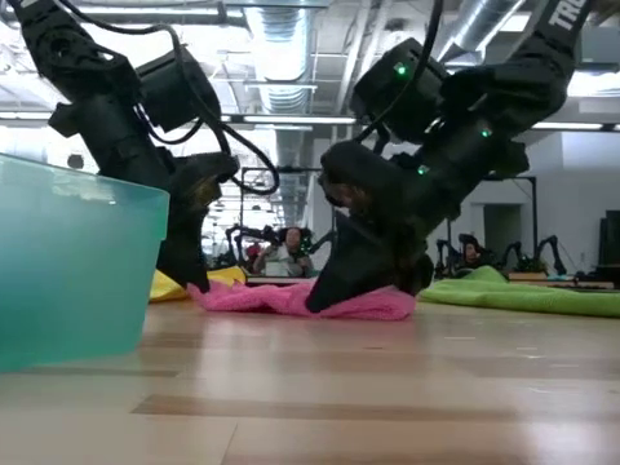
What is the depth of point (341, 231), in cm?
33.7
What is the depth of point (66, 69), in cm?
38.0
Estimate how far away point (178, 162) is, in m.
0.340
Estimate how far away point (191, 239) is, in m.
0.394
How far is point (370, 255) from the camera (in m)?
0.319
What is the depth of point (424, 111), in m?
0.337
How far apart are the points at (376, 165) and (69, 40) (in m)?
0.301
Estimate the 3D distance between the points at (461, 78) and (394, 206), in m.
0.149
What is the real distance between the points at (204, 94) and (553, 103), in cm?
30.1
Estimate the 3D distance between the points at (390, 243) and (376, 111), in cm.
11.9
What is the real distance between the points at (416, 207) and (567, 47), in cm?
19.3
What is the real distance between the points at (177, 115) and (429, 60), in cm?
23.3
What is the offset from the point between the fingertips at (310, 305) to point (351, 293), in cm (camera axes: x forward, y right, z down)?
-0.3, 3.3, -1.0
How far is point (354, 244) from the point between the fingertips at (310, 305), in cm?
6.1
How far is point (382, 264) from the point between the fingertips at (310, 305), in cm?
6.8
